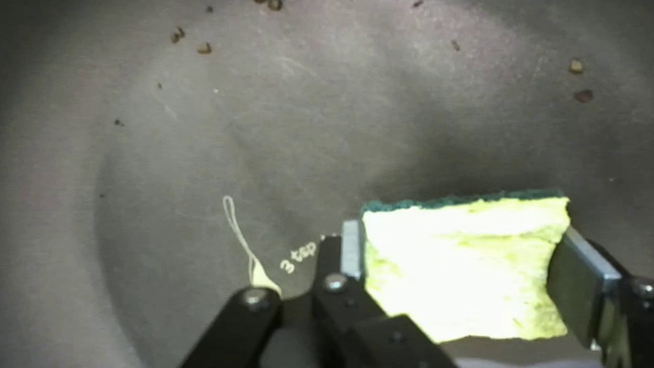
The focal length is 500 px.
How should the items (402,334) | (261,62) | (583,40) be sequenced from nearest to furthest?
(402,334)
(583,40)
(261,62)

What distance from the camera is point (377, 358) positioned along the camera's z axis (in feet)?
0.296

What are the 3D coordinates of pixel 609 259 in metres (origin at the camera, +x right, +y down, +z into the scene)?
(0.079, 0.021, 0.137)

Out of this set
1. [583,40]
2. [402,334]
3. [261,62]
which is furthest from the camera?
[261,62]

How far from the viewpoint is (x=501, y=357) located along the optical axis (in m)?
0.184

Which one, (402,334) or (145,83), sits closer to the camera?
(402,334)

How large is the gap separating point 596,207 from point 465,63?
6.2 centimetres

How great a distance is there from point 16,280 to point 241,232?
0.274 feet

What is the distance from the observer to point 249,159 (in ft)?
0.628

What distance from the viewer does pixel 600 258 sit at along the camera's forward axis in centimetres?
13.5

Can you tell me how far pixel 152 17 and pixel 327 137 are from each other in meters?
0.070

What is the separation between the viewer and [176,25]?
17.7cm

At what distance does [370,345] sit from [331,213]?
3.81 inches

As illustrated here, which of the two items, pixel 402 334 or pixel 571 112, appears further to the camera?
pixel 571 112

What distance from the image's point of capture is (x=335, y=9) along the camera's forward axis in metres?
0.162

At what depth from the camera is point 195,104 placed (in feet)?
0.623

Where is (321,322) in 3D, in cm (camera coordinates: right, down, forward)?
(-0.1, 3.2, 11.6)

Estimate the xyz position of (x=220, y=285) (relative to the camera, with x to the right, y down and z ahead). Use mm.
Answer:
(-44, 43, 214)

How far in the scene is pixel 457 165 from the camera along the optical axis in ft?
0.549

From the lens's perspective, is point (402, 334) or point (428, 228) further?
point (428, 228)

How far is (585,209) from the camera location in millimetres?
158

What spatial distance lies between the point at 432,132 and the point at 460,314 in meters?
0.060

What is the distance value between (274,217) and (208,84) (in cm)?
5.5
